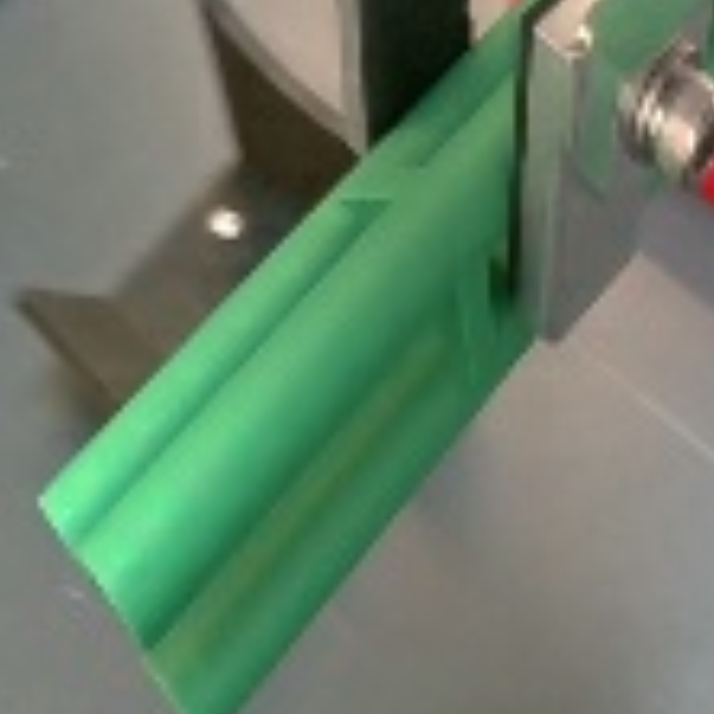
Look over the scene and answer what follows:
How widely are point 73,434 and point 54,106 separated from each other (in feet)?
0.453

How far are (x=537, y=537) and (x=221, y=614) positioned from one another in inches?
8.69

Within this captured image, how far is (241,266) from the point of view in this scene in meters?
0.392

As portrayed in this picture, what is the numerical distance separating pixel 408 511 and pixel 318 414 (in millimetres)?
228

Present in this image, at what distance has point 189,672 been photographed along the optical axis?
12.3 centimetres

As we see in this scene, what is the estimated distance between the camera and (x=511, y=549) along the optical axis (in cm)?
33.0

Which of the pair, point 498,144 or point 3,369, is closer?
point 498,144

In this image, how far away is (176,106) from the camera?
449 mm

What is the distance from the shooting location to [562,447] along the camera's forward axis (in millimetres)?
344

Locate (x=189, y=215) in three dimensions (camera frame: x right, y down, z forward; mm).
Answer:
(-66, -42, 410)

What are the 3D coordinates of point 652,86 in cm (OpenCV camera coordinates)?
(3.1, -2.1, 10.2)

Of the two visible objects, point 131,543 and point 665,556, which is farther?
point 665,556

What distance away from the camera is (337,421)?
0.397 feet

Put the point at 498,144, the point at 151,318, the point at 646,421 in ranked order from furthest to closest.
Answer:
1. the point at 151,318
2. the point at 646,421
3. the point at 498,144

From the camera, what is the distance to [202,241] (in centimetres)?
40.3

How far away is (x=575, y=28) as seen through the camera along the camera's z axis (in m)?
0.103

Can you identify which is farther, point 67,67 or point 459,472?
point 67,67

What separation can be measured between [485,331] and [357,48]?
34 millimetres

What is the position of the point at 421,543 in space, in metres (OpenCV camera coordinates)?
(0.022, 0.047, 0.336)

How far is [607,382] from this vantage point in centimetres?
35.3

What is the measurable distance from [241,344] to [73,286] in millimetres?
307

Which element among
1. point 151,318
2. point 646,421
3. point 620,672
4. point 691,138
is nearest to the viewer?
point 691,138

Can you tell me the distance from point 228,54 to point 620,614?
206 mm
